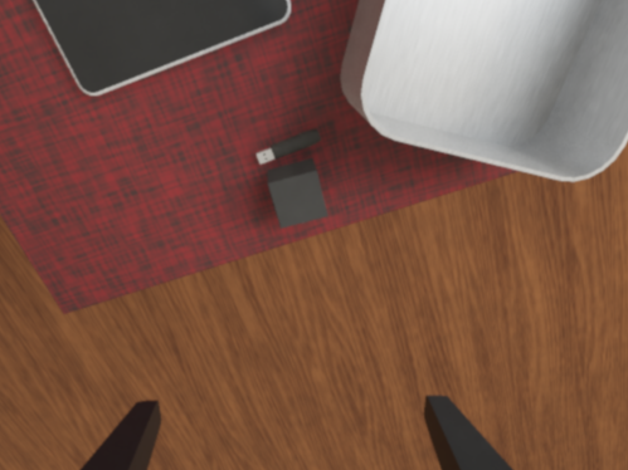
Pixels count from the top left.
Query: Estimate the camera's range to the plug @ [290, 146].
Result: about 35 cm
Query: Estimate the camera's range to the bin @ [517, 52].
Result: about 35 cm
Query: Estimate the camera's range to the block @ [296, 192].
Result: about 34 cm
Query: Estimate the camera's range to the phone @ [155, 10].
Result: about 31 cm
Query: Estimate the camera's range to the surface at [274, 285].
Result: about 115 cm
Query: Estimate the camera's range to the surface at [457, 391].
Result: about 133 cm
